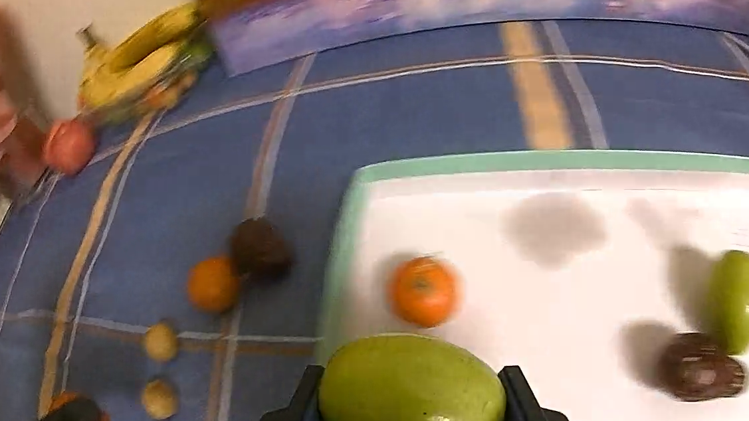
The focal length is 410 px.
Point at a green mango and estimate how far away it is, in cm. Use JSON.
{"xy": [411, 402], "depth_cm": 9.3}
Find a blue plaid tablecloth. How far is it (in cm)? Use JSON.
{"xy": [411, 105], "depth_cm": 28.9}
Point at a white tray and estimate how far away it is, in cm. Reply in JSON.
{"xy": [610, 166], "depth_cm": 21.2}
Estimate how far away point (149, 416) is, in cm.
22.6
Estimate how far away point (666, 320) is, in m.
0.184
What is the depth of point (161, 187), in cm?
32.4
